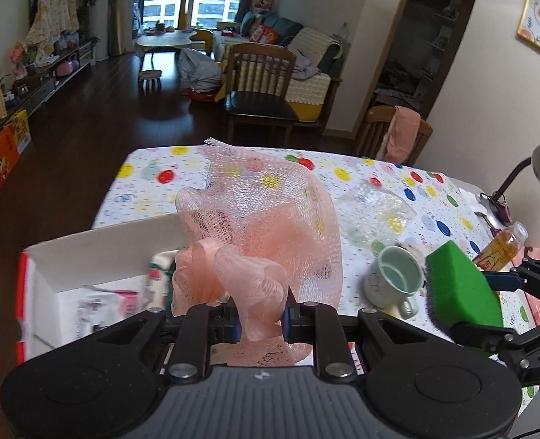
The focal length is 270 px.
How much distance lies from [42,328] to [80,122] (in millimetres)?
2429

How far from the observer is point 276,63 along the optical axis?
160.1 centimetres

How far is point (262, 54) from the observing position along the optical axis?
1537 millimetres

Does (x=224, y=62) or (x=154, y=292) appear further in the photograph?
(x=224, y=62)

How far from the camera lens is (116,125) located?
1.920 meters

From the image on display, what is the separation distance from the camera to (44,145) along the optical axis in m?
1.593

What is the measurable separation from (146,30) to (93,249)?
4.727 metres

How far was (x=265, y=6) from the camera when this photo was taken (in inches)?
132.85

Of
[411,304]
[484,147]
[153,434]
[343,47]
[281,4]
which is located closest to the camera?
[153,434]

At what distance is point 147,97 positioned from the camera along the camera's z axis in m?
2.336

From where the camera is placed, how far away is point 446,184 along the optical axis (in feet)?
2.512

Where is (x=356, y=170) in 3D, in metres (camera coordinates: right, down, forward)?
(0.228, -0.128, 0.670)

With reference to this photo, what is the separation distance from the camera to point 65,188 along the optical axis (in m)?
1.348

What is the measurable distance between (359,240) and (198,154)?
39.6cm

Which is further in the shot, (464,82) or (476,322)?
(464,82)

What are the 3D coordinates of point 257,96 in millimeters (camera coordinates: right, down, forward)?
(-80, -819, 1662)

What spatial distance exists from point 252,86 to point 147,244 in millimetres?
1673

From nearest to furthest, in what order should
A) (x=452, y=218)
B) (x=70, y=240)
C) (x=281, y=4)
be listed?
(x=70, y=240)
(x=452, y=218)
(x=281, y=4)

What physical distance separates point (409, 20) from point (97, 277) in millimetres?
4293

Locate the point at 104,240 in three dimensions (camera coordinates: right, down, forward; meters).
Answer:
(-0.207, 0.025, 0.289)

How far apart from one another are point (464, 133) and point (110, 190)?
1367 mm

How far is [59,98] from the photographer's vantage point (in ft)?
7.071

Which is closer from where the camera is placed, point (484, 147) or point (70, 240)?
point (70, 240)
